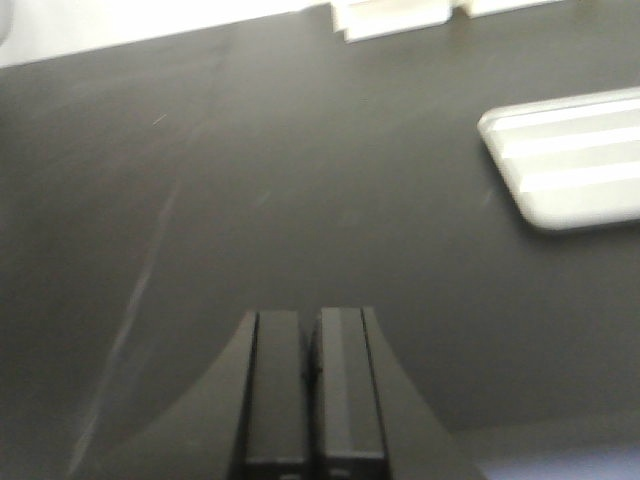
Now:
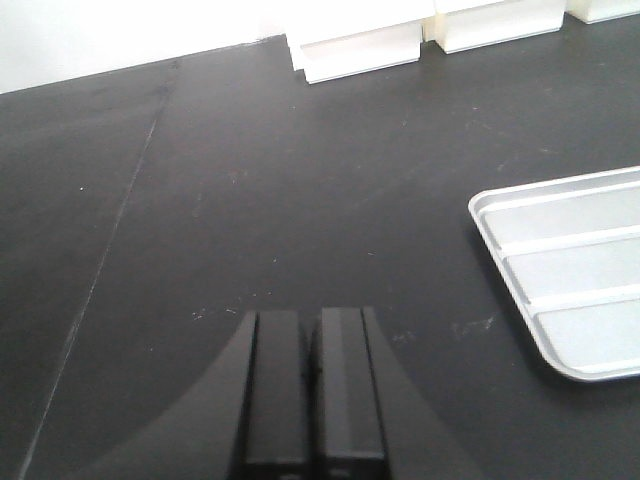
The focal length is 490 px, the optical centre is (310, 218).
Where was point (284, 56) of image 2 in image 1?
[328, 21]
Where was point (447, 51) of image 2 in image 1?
[472, 15]
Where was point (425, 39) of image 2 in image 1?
[454, 5]
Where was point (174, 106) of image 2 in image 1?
[233, 59]
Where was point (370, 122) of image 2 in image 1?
[401, 69]
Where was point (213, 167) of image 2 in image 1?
[268, 102]
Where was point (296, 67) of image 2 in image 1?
[341, 27]
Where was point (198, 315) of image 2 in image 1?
[260, 195]
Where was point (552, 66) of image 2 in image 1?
[562, 26]
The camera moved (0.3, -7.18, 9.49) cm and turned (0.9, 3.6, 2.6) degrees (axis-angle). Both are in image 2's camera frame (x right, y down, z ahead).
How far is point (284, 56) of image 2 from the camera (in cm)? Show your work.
In image 1: (328, 21)
Lens distortion: small
Without the rotation = (328, 21) rotated by (-0.9, -3.6, -2.6) degrees = (288, 30)
Parallax in y = 30 − 56 = -26 px
Pixels from centre = 30 − 218 = -188 px
Depth = (focal length × move down − pixels from centre × move ahead) ÷ parallax = (490 × (-7.18) − (-188) × 9.49) ÷ (-26) = (-3518.2 − (-1784.12)) ÷ (-26) = -1734.08 ÷ (-26) = 66.7 cm
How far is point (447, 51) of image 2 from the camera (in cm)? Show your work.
In image 1: (472, 15)
Lens distortion: small
Without the rotation = (472, 15) rotated by (-0.9, -3.6, -2.6) degrees = (429, 21)
Parallax in y = 21 − 51 = -30 px
Pixels from centre = 21 − 218 = -197 px
Depth = (focal length × move down − pixels from centre × move ahead) ÷ parallax = (490 × (-7.18) − (-197) × 9.49) ÷ (-30) = (-3518.2 − (-1869.53)) ÷ (-30) = -1648.67 ÷ (-30) = 55.0 cm
